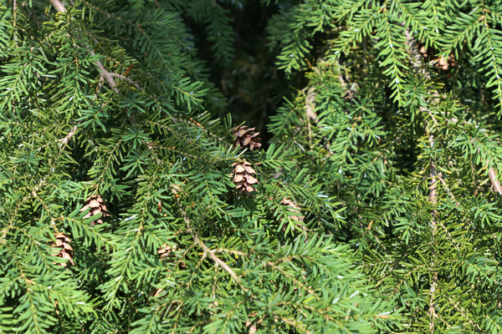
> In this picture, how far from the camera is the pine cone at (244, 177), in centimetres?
It's roughly 29.7 centimetres from the lens.
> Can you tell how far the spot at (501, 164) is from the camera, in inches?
Maybe 13.7 inches.
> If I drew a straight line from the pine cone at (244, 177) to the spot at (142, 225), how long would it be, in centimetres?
It comes to 6.6 centimetres.
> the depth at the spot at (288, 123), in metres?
The camera is 0.424 metres from the spot at (288, 123).
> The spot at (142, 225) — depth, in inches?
That's 11.1 inches.
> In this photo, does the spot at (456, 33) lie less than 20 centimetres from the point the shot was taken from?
No.
